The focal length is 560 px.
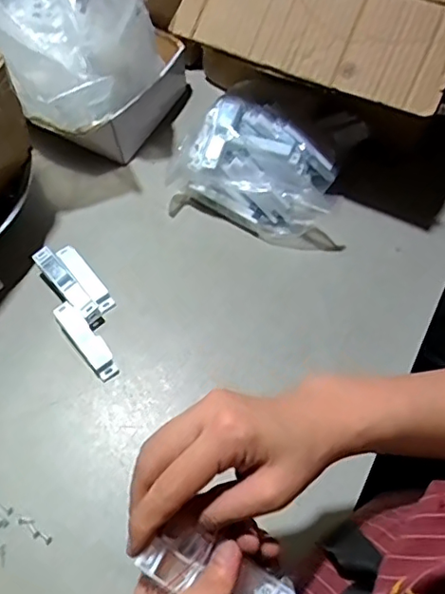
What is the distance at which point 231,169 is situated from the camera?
63.7 centimetres

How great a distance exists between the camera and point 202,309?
24.00 inches

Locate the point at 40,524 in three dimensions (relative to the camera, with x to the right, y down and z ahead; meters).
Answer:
(-0.162, 0.201, 0.493)

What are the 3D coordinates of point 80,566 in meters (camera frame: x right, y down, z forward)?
(-0.123, 0.232, 0.479)

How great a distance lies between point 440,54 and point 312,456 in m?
0.422

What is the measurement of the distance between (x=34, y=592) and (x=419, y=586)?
1.097ft

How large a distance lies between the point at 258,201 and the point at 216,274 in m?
0.099

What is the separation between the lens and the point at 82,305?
1.893 feet

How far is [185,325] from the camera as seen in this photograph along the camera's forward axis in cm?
59.9

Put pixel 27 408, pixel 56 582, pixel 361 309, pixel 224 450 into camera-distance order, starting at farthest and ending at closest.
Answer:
pixel 361 309 → pixel 27 408 → pixel 56 582 → pixel 224 450

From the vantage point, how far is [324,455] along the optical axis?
0.340 metres

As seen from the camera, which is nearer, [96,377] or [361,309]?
[96,377]

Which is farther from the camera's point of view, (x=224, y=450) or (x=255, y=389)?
(x=255, y=389)

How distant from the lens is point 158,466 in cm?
32.2

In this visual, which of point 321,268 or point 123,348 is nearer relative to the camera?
point 123,348

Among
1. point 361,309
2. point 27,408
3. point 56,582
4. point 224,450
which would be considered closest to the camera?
point 224,450

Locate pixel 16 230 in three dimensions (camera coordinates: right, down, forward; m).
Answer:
(-0.223, -0.072, 0.602)

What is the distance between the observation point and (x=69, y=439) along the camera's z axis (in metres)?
0.536

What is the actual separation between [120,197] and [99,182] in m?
0.035

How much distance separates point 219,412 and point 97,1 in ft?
1.793

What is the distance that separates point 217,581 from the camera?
0.327 m

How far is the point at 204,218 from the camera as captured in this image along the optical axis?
661 millimetres

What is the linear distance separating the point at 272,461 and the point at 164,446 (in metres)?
0.064
